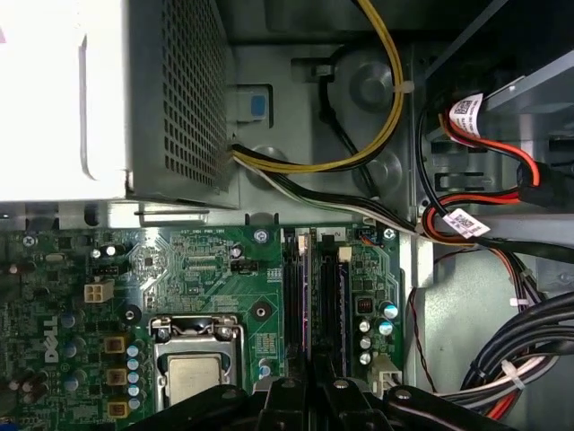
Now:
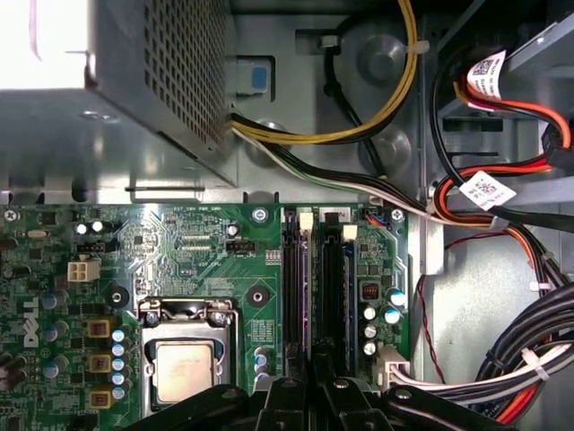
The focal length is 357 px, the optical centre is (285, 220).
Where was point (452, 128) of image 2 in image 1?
[440, 151]
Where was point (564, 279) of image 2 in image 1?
[541, 296]
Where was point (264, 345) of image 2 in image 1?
[267, 356]
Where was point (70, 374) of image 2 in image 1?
[88, 387]
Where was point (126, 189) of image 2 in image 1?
[136, 213]
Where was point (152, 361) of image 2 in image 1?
[164, 373]
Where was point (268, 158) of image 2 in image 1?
[268, 184]
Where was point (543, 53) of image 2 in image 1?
[515, 99]
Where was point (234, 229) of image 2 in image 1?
[238, 251]
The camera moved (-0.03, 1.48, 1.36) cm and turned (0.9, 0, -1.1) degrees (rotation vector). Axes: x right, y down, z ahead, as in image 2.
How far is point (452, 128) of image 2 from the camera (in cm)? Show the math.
Same point in image 1: (440, 151)
Lens distortion: small
Without the rotation = (440, 151) rotated by (-0.9, 0, 1.1) degrees = (441, 160)
Shift in y = 160 - 128 = 32 px
Pixels from centre = 160 - 220 = -60 px
Depth = (focal length × move down - pixels from centre × move ahead) / shift = (357 × 1.48 - (-60) × 1.36) / 32 = (528.36 - (-81.6)) / 32 = 609.96 / 32 = 19.1 cm
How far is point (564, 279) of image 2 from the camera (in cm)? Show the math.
Same point in image 1: (541, 296)
Lens distortion: small
Without the rotation = (541, 296) rotated by (-0.9, 0, 1.1) degrees = (540, 307)
Shift in y = 307 - 279 = 28 px
Pixels from centre = 307 - 220 = 87 px
Depth = (focal length × move down - pixels from centre × move ahead) / shift = (357 × 1.48 - 87 × 1.36) / 28 = (528.36 - 118.32) / 28 = 410.04 / 28 = 14.6 cm
